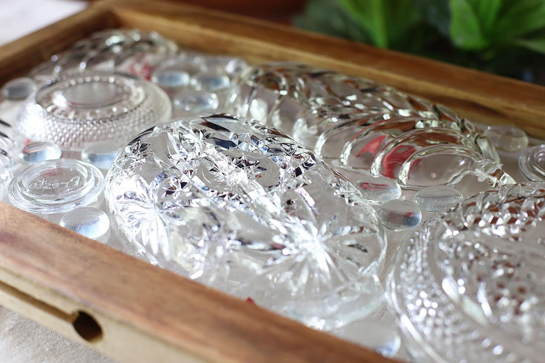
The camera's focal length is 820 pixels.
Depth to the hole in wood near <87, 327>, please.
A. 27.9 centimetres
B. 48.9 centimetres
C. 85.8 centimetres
B.

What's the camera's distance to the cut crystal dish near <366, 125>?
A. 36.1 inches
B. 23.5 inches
B.

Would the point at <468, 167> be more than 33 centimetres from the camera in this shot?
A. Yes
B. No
A.

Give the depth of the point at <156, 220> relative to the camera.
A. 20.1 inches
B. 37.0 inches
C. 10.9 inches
A.

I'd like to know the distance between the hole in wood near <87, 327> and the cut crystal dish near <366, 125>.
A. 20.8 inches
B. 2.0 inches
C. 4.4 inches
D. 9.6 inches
D.

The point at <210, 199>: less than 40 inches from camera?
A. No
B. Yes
B.

